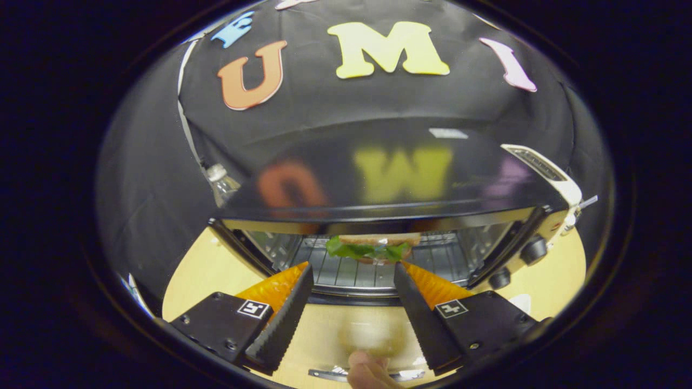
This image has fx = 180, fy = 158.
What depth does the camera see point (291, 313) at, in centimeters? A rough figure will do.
Looks like 8 cm.
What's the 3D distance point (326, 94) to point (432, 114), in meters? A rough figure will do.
They're about 0.33 m apart.
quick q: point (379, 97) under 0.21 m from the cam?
no
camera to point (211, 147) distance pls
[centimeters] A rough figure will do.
It's roughly 49 cm from the lens.
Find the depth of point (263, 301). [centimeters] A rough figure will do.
I'd say 8 cm.
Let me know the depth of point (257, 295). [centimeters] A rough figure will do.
Somewhere near 8 cm.
